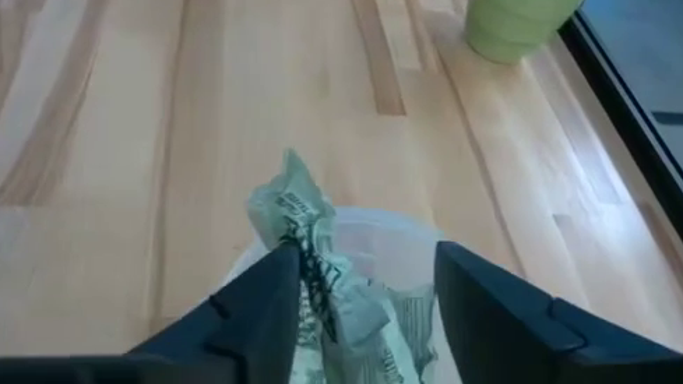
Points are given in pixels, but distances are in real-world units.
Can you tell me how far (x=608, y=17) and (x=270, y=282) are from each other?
2.62 metres

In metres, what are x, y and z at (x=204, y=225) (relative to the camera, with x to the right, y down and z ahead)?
(-0.077, 0.019, 0.254)

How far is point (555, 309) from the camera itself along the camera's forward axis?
0.240ft

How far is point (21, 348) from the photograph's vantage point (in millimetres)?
202

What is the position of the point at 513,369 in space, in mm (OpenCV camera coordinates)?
(28, 28, 73)

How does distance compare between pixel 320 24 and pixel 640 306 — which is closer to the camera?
pixel 640 306

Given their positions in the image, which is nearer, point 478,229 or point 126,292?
point 126,292

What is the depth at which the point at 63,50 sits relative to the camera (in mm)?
304

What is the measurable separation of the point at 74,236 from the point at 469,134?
0.868 ft

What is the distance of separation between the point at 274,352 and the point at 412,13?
39.4 centimetres

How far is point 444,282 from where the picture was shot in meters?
0.10

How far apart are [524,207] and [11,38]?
1.201 feet

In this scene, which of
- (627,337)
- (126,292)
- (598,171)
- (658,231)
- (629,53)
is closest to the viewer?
(627,337)

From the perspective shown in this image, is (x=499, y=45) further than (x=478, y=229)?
Yes

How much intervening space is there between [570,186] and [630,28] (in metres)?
2.34

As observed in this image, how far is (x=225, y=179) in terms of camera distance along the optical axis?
0.27 m

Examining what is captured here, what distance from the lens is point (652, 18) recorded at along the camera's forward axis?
2.27 metres

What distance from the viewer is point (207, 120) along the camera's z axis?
0.30 meters

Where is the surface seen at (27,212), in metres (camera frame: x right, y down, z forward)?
(-0.167, 0.011, 0.237)

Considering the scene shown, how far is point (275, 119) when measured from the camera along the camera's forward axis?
308mm

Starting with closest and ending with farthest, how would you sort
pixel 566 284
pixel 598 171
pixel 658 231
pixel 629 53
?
pixel 566 284
pixel 658 231
pixel 598 171
pixel 629 53

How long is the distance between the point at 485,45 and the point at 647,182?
166 millimetres

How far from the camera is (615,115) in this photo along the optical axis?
0.38m
